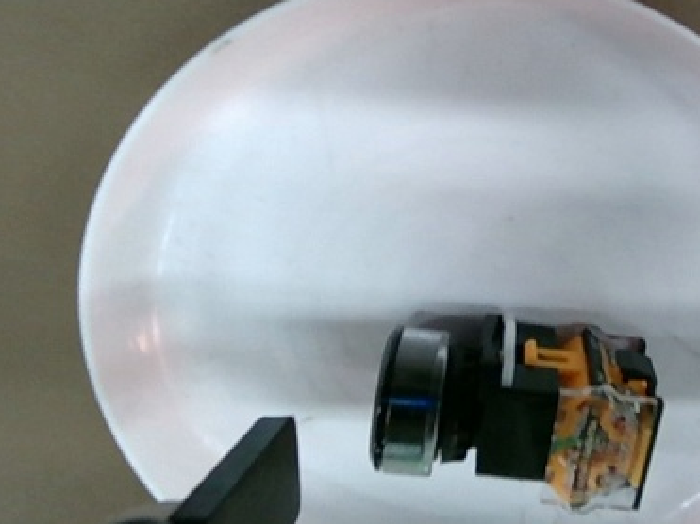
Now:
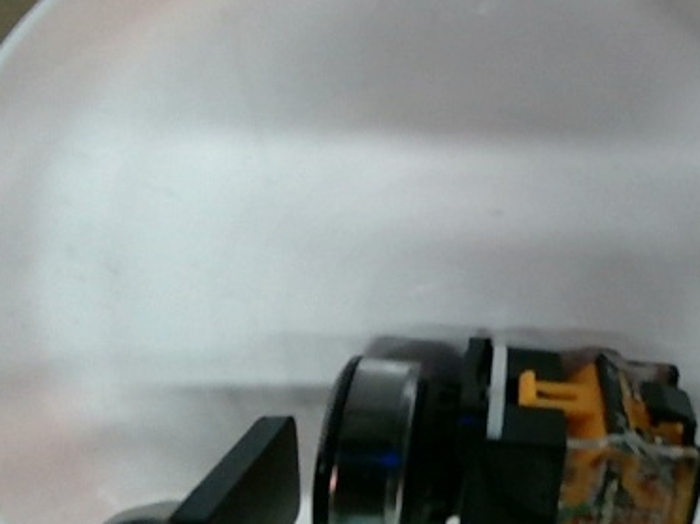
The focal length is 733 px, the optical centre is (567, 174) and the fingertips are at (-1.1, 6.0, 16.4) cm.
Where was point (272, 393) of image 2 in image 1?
[329, 352]
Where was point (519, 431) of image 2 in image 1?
[525, 382]
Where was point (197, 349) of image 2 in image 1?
[271, 316]
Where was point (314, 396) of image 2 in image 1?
[360, 351]
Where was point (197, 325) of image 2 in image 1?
[272, 298]
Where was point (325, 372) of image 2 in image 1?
[371, 333]
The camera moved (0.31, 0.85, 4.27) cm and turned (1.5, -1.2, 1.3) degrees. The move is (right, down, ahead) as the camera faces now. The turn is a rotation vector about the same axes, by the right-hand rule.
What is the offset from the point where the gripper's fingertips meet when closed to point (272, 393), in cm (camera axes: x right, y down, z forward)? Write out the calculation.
In image 1: (329, 352)
Lens distortion: small
Without the rotation = (329, 352) rotated by (-1.5, 1.2, -1.3) degrees = (349, 376)
Shift in x = 349 - 272 = 77 px
Pixels from centre = 349 - 567 = -218 px
Depth = (focal length × move right - pixels from centre × move ahead) / shift = (733 × 0.31 - (-218) × 4.27) / 77 = (227.23 - (-930.86)) / 77 = 1158.09 / 77 = 15.0 cm
Right of the camera = (x - centre x) × depth / focal length = (272 - 567) × 15.0 / 733 = -6.0 cm
Down from the camera = (y - centre y) × depth / focal length = (393 - 174) × 15.0 / 733 = 4.5 cm
From the fingertips = (right, down, depth) - fingertips = (-6.0, 4.5, 15.0) - (-1.1, 6.0, 16.4) = (-4.9, -1.5, -1.4) cm
Between the fingers? no
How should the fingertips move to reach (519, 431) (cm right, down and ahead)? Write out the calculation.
In image 1: (525, 382)
Lens distortion: small
Without the rotation = (525, 382) rotated by (-1.5, 1.2, -1.3) degrees = (545, 403)
Shift in y = 403 - 431 = -28 px
Pixels from centre = 403 - 174 = 229 px
Depth = (focal length × move down - pixels from centre × move ahead) / shift = (733 × 0.85 - 229 × 4.27) / (-28) = (623.05 - 977.83) / (-28) = -354.78 / (-28) = 12.7 cm
Right of the camera = (x - centre x) × depth / focal length = (519 - 567) × 12.7 / 733 = -0.8 cm
Down from the camera = (y - centre y) × depth / focal length = (431 - 174) × 12.7 / 733 = 4.5 cm
From the fingertips = (right, down, depth) - fingertips = (-0.8, 4.5, 12.7) - (-1.1, 6.0, 16.4) = (0.3, -1.5, -3.7) cm
Between the fingers? no
